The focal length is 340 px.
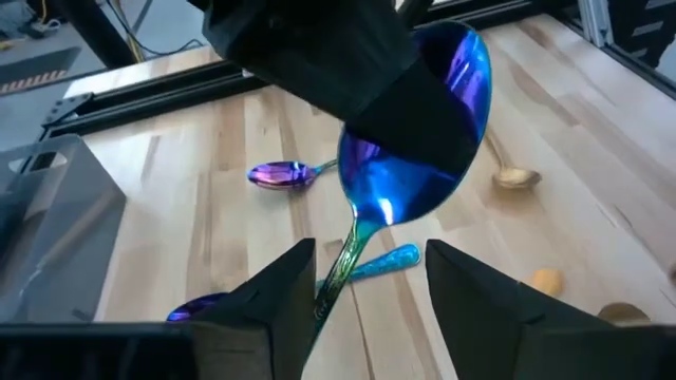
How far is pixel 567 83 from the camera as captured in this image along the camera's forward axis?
383 millimetres

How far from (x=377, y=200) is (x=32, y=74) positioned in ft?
11.837

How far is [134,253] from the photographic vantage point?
1.103 ft

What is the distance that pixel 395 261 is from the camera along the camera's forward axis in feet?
0.924

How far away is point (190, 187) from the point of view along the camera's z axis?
38.2 cm

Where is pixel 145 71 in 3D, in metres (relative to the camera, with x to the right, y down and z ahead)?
(-0.324, -0.202, 0.562)

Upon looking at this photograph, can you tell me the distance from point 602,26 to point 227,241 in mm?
505

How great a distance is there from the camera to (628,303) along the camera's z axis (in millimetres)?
234

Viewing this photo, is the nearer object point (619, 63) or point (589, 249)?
point (589, 249)

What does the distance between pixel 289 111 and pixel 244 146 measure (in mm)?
75

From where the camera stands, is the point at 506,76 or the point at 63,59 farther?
the point at 63,59

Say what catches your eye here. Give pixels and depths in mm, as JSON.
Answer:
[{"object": "purple-blue spoon", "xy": [397, 192], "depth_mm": 106}]

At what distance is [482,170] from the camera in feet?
1.077

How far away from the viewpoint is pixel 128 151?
1.452 feet

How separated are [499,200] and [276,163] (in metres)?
0.218

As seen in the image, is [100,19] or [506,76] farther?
[100,19]

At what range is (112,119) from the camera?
47.8cm

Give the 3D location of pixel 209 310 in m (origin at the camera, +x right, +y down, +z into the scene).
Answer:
(-0.024, 0.022, 0.062)
